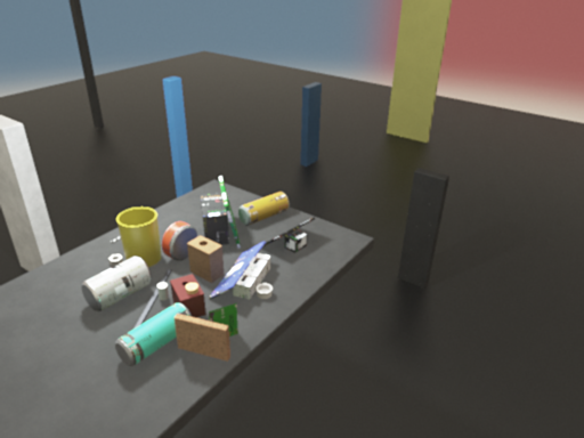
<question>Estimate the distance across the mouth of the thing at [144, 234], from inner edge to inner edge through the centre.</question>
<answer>0.08 m</answer>
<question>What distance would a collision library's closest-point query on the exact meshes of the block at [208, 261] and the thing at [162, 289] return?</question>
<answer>0.08 m</answer>
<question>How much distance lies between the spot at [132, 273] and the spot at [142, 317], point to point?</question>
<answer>0.09 m</answer>
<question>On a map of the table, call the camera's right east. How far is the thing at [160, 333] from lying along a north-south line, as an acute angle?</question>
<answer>40°</answer>
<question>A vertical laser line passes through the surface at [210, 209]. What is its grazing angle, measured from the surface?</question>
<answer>90°</answer>
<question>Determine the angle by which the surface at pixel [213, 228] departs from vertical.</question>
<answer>0°</answer>
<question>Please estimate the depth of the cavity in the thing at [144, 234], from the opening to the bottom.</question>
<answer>0.11 m</answer>
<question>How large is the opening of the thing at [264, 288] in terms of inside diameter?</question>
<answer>0.03 m</answer>
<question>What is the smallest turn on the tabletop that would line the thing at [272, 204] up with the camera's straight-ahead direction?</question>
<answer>50°</answer>
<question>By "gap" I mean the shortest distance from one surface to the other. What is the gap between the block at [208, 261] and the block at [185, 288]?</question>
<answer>0.05 m</answer>
